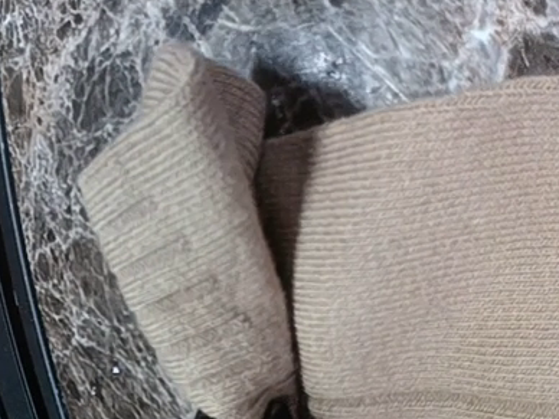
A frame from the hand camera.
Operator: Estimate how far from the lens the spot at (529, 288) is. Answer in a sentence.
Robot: Relative to the camera, the spot at (529, 288) sits at a depth of 0.058 meters.
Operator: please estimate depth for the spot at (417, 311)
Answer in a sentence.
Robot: Seen from the camera, the spot at (417, 311) lies at a depth of 0.066 meters.
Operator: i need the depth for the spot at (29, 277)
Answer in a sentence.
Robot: The depth of the spot at (29, 277) is 0.125 meters.
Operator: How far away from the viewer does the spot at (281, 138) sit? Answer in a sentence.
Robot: From the lens, the spot at (281, 138) is about 0.073 meters away.
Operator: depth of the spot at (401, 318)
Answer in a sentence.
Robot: By my estimate, the spot at (401, 318) is 0.067 meters from the camera.
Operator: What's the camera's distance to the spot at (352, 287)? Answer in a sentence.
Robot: The estimated depth of the spot at (352, 287) from the camera is 0.070 meters.
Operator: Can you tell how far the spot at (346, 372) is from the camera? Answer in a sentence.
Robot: Along the camera's viewing axis, the spot at (346, 372) is 0.072 meters out.
